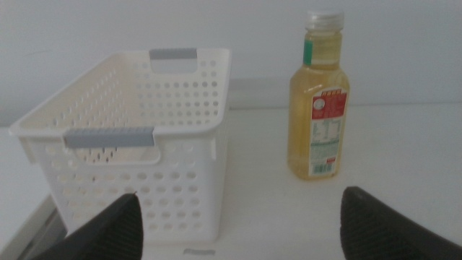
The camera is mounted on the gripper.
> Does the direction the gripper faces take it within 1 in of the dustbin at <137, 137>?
nope
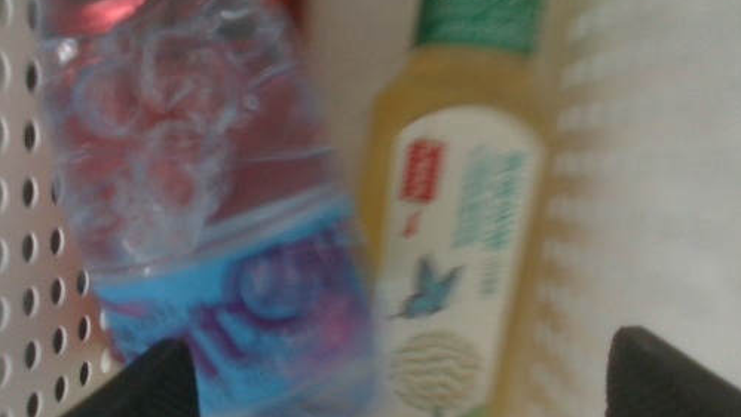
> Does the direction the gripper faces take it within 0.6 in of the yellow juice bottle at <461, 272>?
nope
